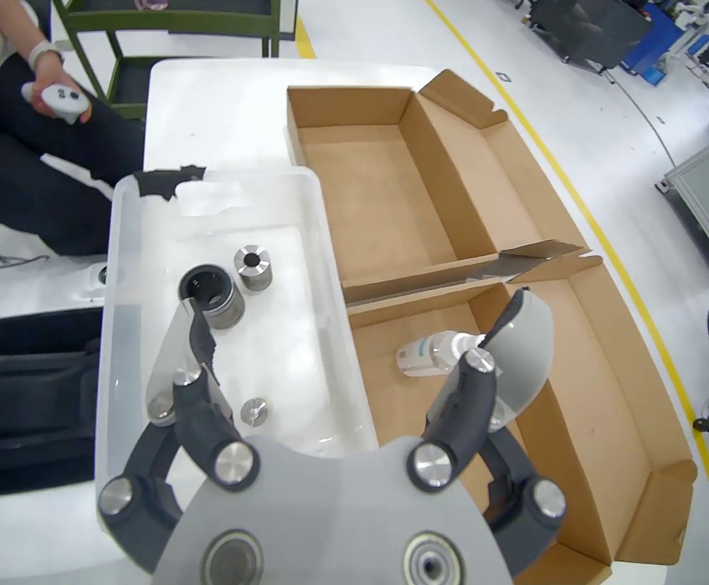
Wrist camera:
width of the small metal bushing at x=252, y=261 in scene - 4 cm
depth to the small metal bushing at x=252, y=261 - 30 cm
